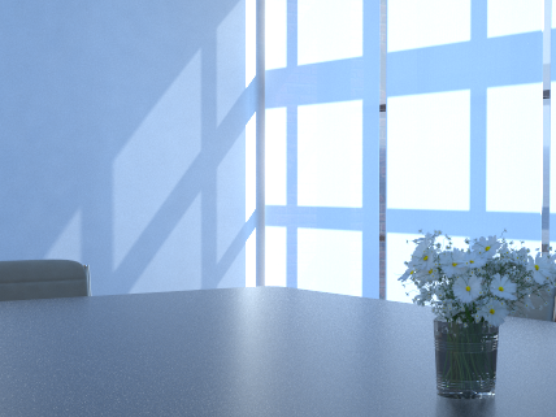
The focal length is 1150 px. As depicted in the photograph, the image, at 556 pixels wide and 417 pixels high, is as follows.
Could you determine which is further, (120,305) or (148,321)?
(120,305)

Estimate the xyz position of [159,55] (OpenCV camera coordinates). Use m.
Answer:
(-0.72, -0.94, 7.20)

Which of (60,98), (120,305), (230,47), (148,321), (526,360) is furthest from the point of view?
(230,47)

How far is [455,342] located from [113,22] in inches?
210

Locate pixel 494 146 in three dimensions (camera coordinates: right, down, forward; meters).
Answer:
(1.08, -0.31, 5.68)

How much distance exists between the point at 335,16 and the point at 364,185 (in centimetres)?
104

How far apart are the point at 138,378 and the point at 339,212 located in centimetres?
455

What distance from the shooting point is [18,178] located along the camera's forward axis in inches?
265

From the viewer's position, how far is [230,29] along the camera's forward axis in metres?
7.46

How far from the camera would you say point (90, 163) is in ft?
22.9

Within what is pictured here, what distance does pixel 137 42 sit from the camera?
23.3ft

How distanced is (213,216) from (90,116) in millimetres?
1025

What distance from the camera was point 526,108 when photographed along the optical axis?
5.48 m

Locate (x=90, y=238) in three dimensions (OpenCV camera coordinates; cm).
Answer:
(-111, 18, 698)

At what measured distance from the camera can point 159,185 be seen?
284 inches

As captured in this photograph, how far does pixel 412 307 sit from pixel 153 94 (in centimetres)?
390

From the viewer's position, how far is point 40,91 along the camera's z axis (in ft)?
22.3

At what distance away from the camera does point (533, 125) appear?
5.45 meters

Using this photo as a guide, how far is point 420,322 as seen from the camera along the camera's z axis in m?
3.19

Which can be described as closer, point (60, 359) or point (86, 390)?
point (86, 390)

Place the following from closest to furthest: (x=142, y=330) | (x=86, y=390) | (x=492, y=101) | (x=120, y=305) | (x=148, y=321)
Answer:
1. (x=86, y=390)
2. (x=142, y=330)
3. (x=148, y=321)
4. (x=120, y=305)
5. (x=492, y=101)

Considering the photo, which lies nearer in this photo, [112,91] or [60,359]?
[60,359]

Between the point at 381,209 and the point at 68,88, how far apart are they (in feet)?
6.79
